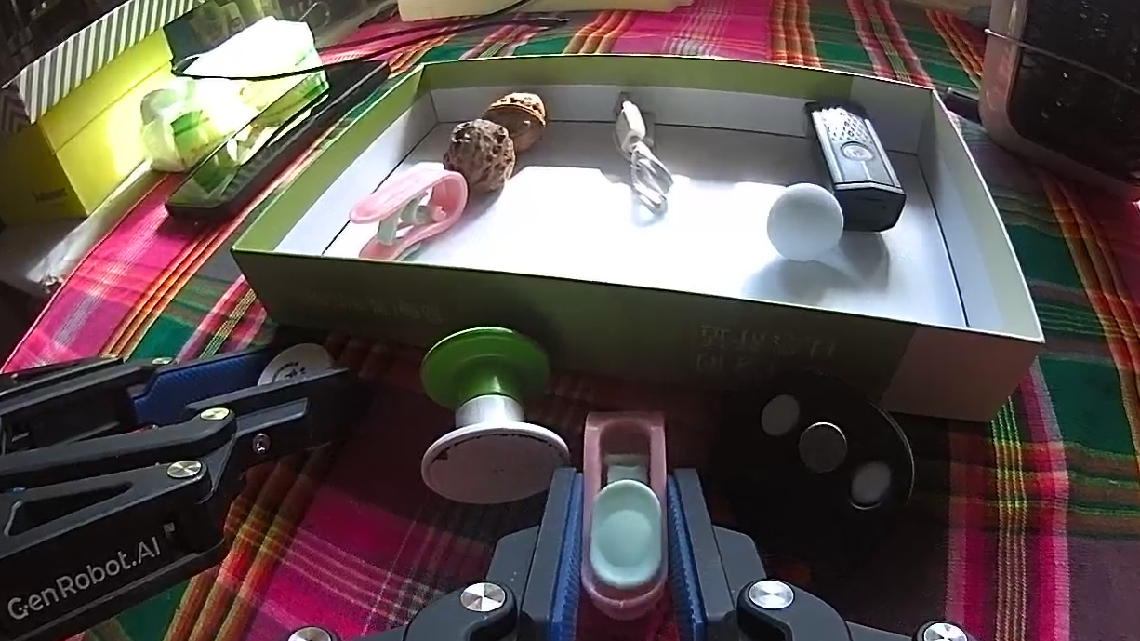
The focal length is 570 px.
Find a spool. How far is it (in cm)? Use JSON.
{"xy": [495, 455], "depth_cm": 12.2}
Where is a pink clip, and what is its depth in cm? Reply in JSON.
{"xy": [417, 203], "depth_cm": 19.6}
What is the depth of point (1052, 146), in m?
0.210
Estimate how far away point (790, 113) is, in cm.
23.2
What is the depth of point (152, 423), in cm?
12.1
